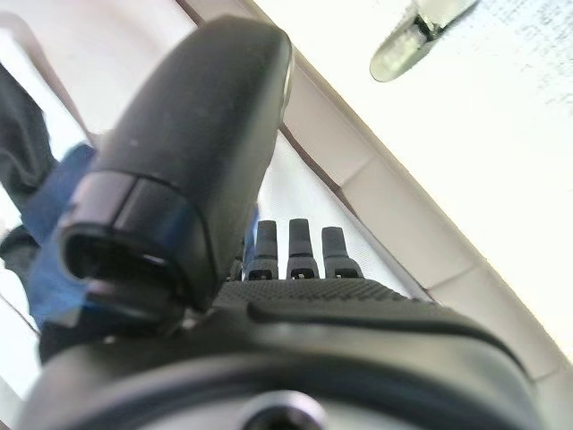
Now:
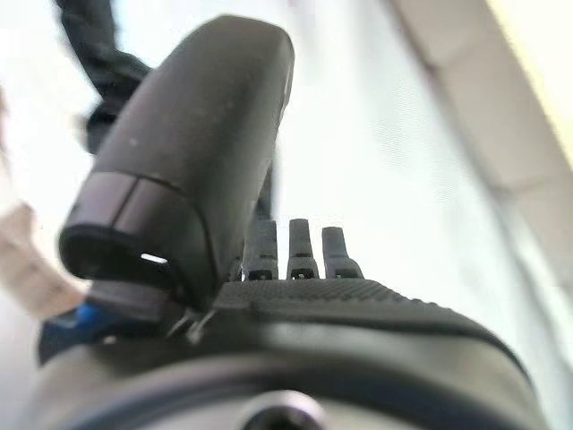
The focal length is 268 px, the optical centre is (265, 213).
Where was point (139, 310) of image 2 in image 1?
on the gripper
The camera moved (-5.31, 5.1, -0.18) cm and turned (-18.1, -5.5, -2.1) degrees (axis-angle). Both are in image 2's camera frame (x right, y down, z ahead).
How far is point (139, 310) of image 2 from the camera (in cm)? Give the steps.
Match in image 1: it moves with the camera, so can't triangulate
Estimated depth ≈ 5.4 cm
